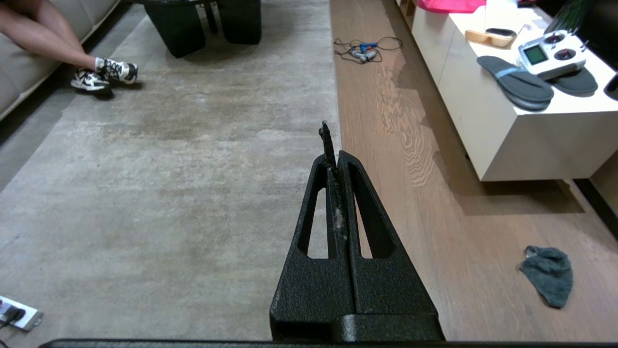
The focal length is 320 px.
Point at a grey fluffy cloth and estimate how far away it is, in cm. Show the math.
Position in the image: (546, 266)
Edges: (534, 286), (568, 258)
Apparent size = sqrt((568 - 534)^2 + (286 - 258)^2) = 44 px
Physical size: about 13.0 cm
Depth = focal length * physical size / apparent size = 320 * 13.0 / 44 = 94.5 cm
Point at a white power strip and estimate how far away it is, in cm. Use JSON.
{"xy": [29, 322], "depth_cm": 91.8}
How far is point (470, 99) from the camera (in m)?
1.125
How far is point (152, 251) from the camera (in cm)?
108.5
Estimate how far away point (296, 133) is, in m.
1.445
